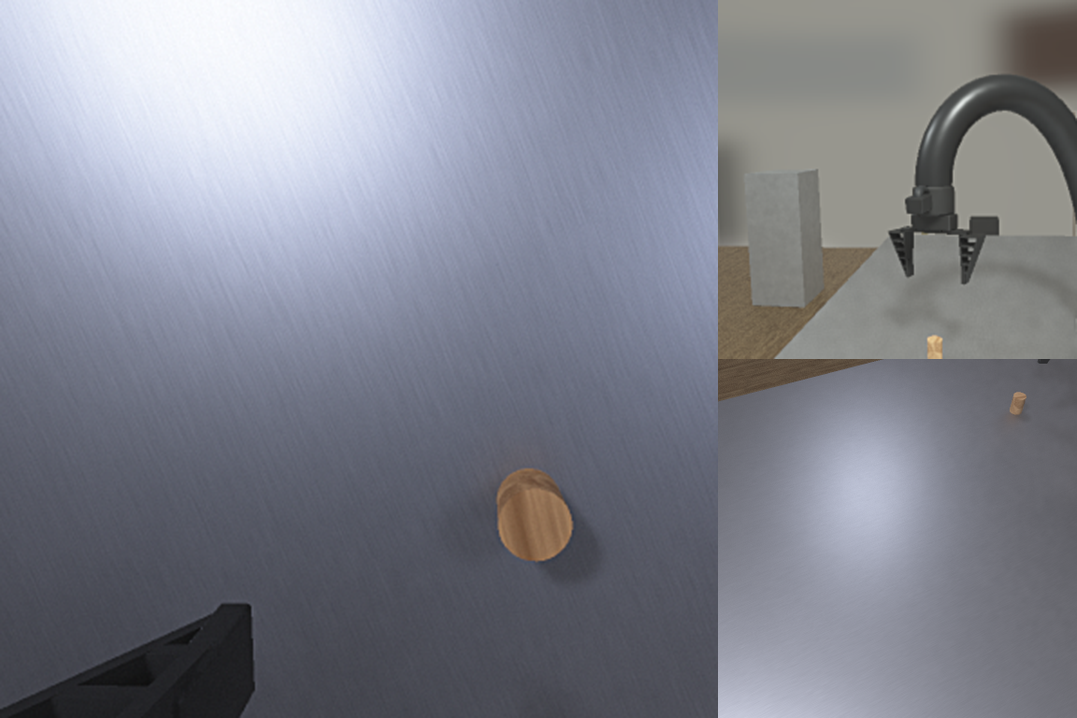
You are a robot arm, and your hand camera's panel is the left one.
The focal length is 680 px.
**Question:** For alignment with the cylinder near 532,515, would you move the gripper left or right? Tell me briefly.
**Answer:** Right.

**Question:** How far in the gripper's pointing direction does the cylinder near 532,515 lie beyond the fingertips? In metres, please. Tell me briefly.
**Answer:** About 0.106 metres along the axis.

